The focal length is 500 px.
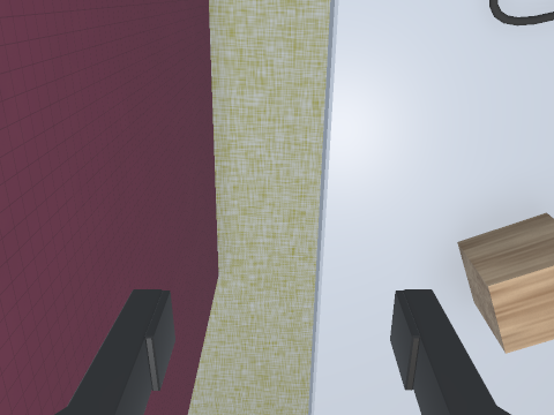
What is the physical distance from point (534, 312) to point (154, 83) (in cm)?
45.5

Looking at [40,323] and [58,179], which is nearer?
[40,323]

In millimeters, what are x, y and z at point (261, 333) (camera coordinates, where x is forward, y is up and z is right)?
(1309, -332, -41)

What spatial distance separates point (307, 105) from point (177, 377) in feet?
2.01

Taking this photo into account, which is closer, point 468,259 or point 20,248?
point 20,248

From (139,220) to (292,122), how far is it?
62.4 cm

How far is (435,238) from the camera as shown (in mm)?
327

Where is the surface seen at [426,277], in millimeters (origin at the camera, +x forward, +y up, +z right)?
(339, -48, 103)

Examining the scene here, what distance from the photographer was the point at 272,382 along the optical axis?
137.4 centimetres

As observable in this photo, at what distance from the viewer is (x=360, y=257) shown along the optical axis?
1.095 feet

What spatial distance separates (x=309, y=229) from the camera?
118.7 cm

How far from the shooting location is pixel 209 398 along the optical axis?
1.40 metres

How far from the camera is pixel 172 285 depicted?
69.2 cm

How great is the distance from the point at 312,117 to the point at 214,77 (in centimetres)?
22.4

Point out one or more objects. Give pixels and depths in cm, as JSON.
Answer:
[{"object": "block", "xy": [532, 281], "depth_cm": 27.7}]

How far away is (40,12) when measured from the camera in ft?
0.99

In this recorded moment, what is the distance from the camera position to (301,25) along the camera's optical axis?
1005 mm
